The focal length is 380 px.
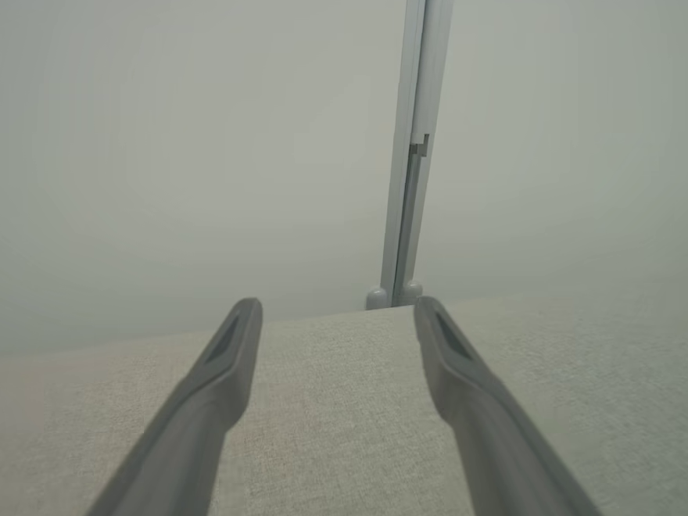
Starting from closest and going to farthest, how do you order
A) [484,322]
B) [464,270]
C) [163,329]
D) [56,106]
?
[484,322]
[56,106]
[163,329]
[464,270]

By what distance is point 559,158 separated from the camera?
2.344 feet

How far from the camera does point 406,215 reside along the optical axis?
2.196ft

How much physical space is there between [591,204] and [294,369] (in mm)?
765

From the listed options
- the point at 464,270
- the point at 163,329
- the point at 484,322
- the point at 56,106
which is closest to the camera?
the point at 484,322

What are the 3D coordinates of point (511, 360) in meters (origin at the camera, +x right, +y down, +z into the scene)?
(0.134, 0.082, 0.298)

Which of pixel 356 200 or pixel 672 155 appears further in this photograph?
pixel 672 155

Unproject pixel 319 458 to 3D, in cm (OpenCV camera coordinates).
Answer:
(-1.4, 11.1, 20.4)

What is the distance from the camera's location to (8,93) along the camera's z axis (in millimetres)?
429

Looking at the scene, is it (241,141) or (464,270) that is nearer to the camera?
(241,141)

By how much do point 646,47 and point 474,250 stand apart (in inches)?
18.58

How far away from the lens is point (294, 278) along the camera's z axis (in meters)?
0.632

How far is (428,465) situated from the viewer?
0.202 metres

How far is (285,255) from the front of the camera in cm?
61.2

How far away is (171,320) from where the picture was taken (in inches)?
23.01

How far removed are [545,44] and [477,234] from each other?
326 mm

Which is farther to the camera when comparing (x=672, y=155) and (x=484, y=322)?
(x=672, y=155)

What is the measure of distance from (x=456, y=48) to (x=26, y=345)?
30.19 inches

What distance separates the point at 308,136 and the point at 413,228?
9.60 inches

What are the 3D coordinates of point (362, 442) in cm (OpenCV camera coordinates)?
(1.1, 10.7, 21.5)

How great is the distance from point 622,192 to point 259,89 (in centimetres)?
75.3

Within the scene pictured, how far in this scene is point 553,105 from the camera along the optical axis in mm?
671

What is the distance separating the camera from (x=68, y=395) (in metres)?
0.241
